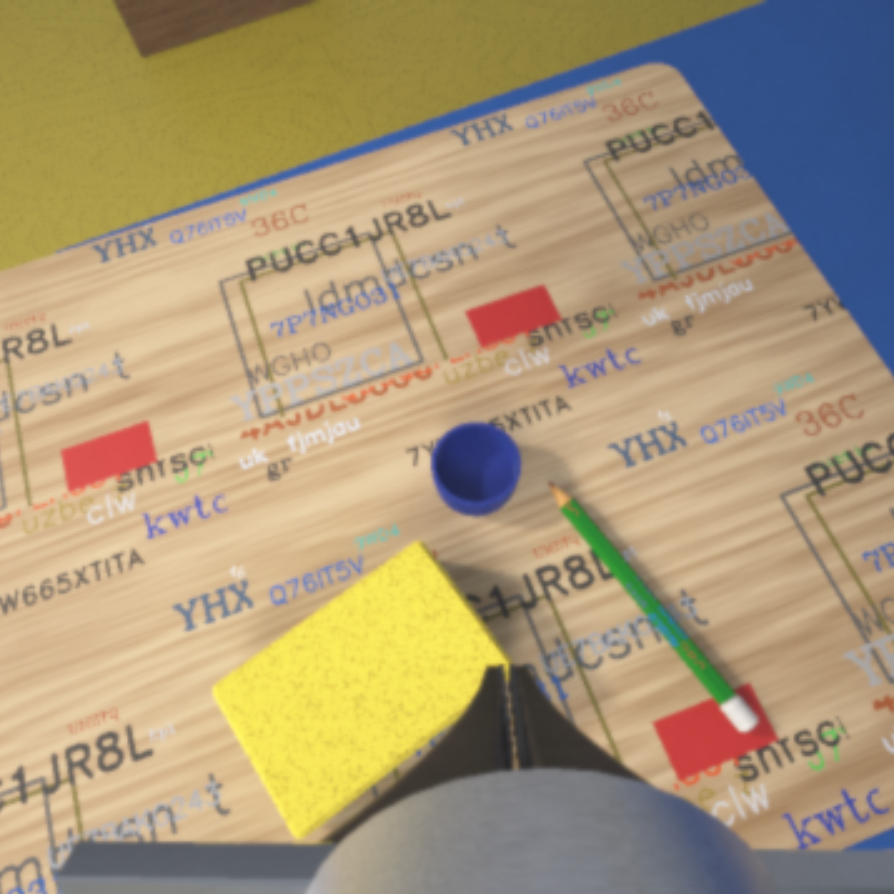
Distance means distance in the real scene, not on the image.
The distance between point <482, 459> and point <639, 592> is 0.085 m.
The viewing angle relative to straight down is 23°.
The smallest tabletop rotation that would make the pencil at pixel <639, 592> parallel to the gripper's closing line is 54°.
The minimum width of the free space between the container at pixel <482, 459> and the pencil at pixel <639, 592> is 0.013 m.
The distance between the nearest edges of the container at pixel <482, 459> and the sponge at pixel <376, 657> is 0.022 m.
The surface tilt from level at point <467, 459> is 1°.
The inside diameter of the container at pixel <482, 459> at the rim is 0.033 m.
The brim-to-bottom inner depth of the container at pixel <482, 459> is 0.014 m.
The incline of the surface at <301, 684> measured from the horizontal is 0°.
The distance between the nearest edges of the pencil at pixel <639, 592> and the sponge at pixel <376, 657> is 0.055 m.
